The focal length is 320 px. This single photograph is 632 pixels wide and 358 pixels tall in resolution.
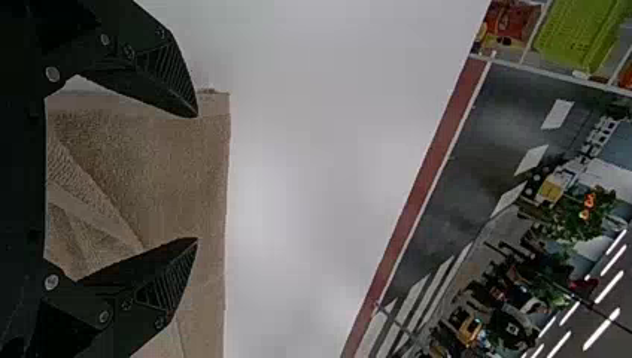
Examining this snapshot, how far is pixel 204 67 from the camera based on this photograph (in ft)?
0.77

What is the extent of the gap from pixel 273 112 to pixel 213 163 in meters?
0.08

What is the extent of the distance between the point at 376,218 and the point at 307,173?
0.23 meters

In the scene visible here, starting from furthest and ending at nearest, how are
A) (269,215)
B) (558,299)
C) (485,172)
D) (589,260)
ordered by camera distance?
(589,260) > (558,299) > (485,172) > (269,215)

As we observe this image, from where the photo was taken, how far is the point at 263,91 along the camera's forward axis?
281 mm

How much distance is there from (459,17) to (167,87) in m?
0.43

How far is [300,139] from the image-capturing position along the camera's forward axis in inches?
13.46

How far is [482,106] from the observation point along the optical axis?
3063 mm

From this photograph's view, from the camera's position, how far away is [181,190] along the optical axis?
0.839 feet

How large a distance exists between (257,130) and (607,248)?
1295.4 cm

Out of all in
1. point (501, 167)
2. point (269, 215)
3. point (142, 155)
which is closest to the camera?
point (142, 155)

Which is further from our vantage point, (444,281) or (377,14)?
(444,281)

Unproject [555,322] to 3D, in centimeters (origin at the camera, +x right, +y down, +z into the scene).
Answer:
(603.4, 367.0, 806.3)

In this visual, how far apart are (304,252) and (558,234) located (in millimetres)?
9058

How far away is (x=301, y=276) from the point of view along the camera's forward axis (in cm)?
49.1

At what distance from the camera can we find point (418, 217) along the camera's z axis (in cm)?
329.1

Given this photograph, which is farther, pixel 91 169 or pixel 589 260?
pixel 589 260

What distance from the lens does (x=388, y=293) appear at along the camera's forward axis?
3.83m

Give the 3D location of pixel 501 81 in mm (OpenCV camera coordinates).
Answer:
(1796, -934, 3104)

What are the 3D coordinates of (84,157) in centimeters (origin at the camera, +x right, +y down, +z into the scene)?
(-14.4, -1.3, 19.9)

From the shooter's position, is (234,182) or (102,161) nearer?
(102,161)

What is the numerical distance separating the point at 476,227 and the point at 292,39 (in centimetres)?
617.3

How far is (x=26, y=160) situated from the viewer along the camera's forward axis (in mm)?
94
